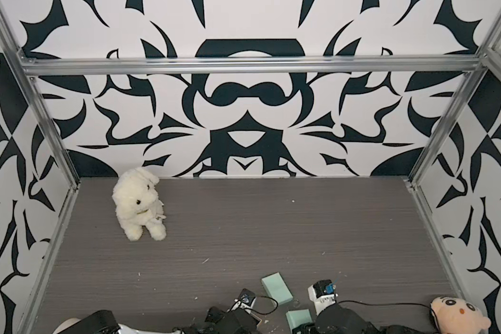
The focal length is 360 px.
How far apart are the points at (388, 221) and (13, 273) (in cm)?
108.8
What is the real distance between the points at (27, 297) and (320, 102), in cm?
100.9
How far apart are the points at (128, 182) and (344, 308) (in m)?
0.621
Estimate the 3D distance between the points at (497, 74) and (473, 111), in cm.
14.7
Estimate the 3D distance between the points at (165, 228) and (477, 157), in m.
0.889
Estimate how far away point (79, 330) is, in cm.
48.2
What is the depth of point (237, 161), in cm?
121.9
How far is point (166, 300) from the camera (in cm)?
95.2
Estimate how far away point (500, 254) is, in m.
0.895
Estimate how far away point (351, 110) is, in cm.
108.3
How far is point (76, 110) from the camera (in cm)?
105.7
